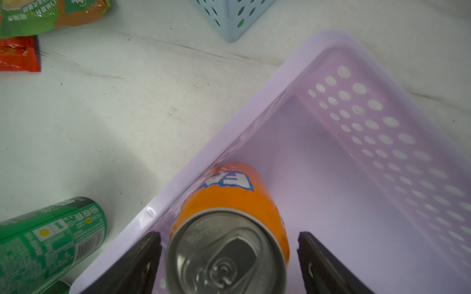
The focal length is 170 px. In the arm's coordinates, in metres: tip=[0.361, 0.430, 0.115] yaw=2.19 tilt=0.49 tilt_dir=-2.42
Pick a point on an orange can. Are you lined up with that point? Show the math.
Orange can: pixel (229, 239)
Where the gripper would land: (230, 241)
Offset right in the picture ≈ 0.001 m
Offset up in the picture ≈ 0.013 m
Picture right, in the arm's axes = (cos(yaw), sin(yaw)) = (cos(2.19), sin(2.19)) = (-0.580, 0.814)
Picture up, in the arm's axes = (-sin(yaw), cos(yaw)) = (-0.814, -0.580)
Move = offset right * picture right + offset up * picture up = 0.001 * (-0.580, 0.814) + 0.013 * (-0.814, -0.580) = (-0.011, -0.007) m
Target = tip + move = (0.361, 0.430) + (-0.011, -0.007) = (0.350, 0.423) m
Length of the move = sqrt((-0.011)^2 + (-0.007)^2) = 0.013 m
Lined up (within 0.02 m)? 0.013 < 0.02, so yes
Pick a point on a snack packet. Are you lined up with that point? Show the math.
Snack packet: pixel (61, 11)
Where the gripper would land: (230, 241)
Offset right in the picture ≈ -0.183 m
Offset up in the picture ≈ 0.183 m
Picture right, in the arm's axes = (cos(yaw), sin(yaw)) = (cos(2.19), sin(2.19)) = (-0.580, 0.814)
Picture up, in the arm's axes = (-sin(yaw), cos(yaw)) = (-0.814, -0.580)
Move = offset right * picture right + offset up * picture up = -0.183 * (-0.580, 0.814) + 0.183 * (-0.814, -0.580) = (-0.043, -0.255) m
Target = tip + move = (0.361, 0.430) + (-0.043, -0.255) = (0.318, 0.175) m
Length of the move = sqrt((-0.043)^2 + (-0.255)^2) = 0.259 m
Lined up (within 0.02 m)? 0.259 >= 0.02, so no
